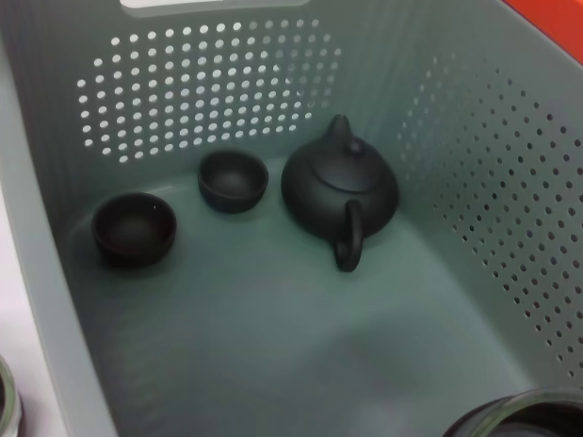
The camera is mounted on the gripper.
What's the range from the camera to point (576,227)?
Answer:
31.1 centimeters
Does point (225,22) sit beyond the 80 centimeters mark from the camera? Return a boolean.
Answer:
false
How far does the camera sit from point (271,61)?
Answer:
36.7 centimeters
What's the camera depth reading for point (490,37)?
Answer:
33.1 centimeters
Tell me the distance from the viewpoint to point (331,409).
Answer:
33.2 centimeters
Does point (149,304) lie beyond 80 centimeters of the camera? Return a boolean.
Answer:
false
need distance point (271,61) to point (576,227)
Answer:
20.6 centimeters
How far back from the lens is point (515,192)?
Answer:
34.1 centimeters
